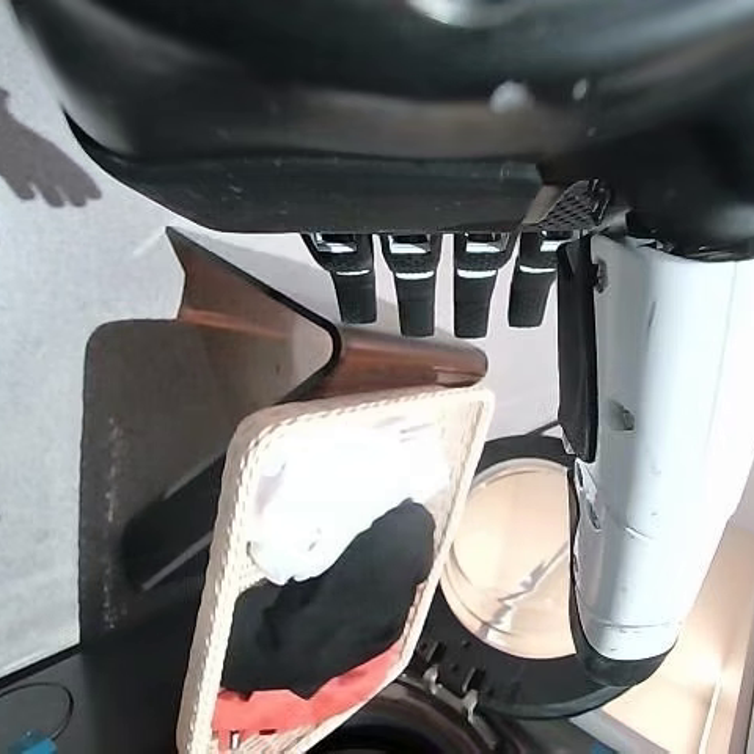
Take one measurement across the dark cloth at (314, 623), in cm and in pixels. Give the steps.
Actual size: about 22.4 cm
Edge pixels: (222, 675), (433, 557)
Size in the image = sqrt((433 - 222)^2 + (675 - 557)^2) = 242 px
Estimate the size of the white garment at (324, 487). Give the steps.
Actual size: about 17.5 cm
Edge pixels: (249, 540), (415, 424)
Size in the image = sqrt((415 - 249)^2 + (540 - 424)^2) = 203 px
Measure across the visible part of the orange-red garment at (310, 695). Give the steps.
Actual size: about 17.9 cm
Edge pixels: (213, 722), (386, 675)
Size in the image = sqrt((386 - 213)^2 + (722 - 675)^2) = 179 px
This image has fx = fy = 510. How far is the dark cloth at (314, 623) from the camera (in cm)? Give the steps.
Distance from the camera = focal length * actual size / size in the image = 510 * 22.4 / 242 = 47.2 cm
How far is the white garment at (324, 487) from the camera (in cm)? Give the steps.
Distance from the camera = focal length * actual size / size in the image = 510 * 17.5 / 203 = 44.0 cm
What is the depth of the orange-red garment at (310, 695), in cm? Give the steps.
Distance from the camera = focal length * actual size / size in the image = 510 * 17.9 / 179 = 51.0 cm
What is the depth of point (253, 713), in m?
0.47
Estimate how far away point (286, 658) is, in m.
0.46
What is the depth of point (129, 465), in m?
0.66
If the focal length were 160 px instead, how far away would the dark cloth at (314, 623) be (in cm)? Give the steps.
Distance from the camera = focal length * actual size / size in the image = 160 * 22.4 / 242 = 14.8 cm
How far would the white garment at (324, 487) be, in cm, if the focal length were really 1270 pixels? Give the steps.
Distance from the camera = focal length * actual size / size in the image = 1270 * 17.5 / 203 = 109.5 cm
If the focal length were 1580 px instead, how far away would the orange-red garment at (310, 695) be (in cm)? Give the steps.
Distance from the camera = focal length * actual size / size in the image = 1580 * 17.9 / 179 = 158.0 cm
